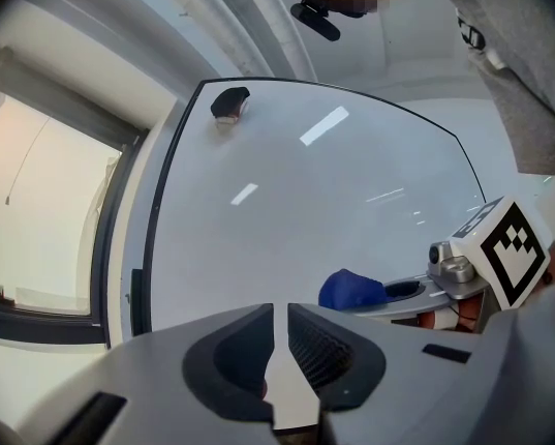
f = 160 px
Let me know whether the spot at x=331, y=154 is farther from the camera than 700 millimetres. No.
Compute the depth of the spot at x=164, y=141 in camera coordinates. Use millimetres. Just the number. 400
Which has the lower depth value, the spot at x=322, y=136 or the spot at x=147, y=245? spot at x=147, y=245
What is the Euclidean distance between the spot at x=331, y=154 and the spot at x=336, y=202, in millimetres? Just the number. 115
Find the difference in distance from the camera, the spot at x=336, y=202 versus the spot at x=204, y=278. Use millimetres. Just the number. 52
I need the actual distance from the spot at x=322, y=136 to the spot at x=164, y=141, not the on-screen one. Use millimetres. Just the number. 463
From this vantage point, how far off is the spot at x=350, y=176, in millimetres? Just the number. 302
